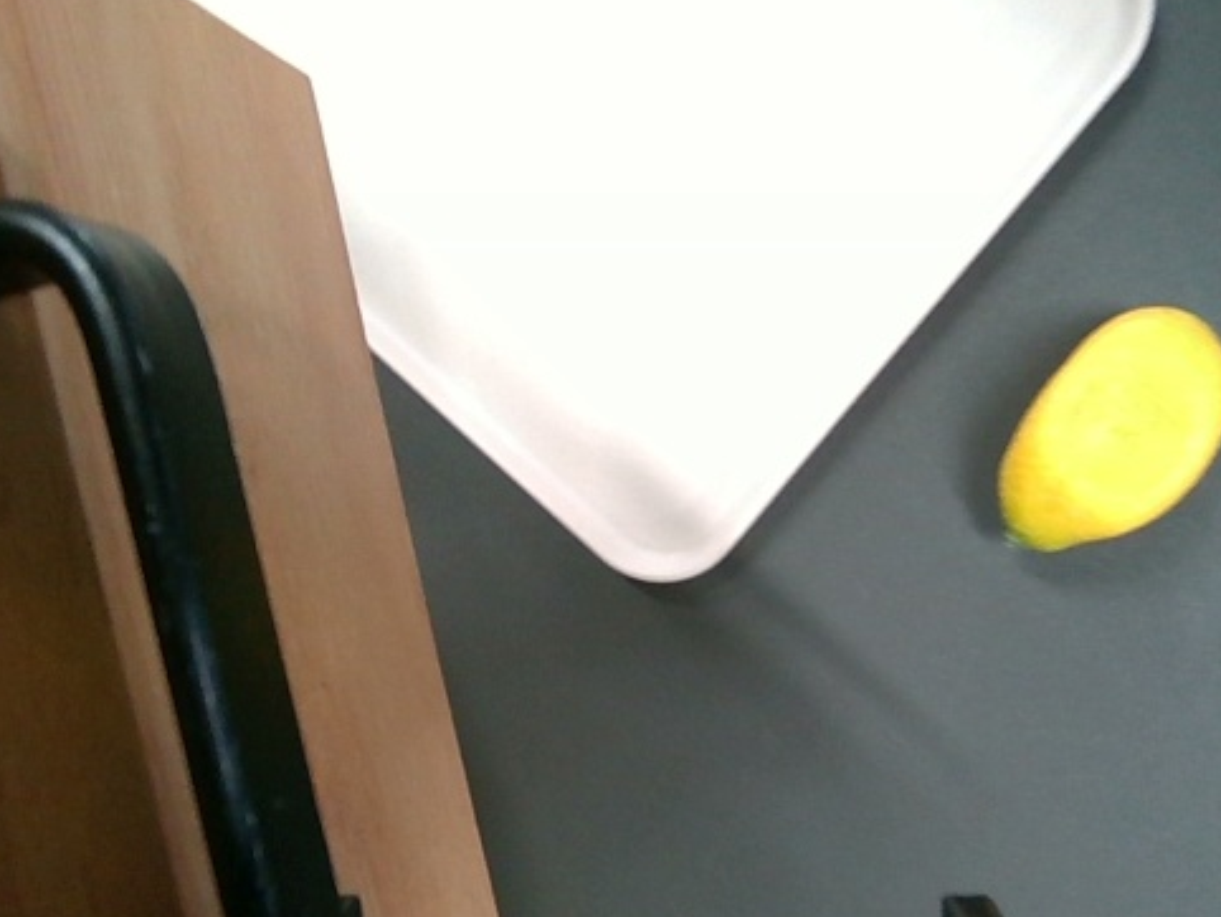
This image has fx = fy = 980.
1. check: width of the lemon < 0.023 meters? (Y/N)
N
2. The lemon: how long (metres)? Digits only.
0.085
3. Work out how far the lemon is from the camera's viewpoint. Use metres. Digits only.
0.296
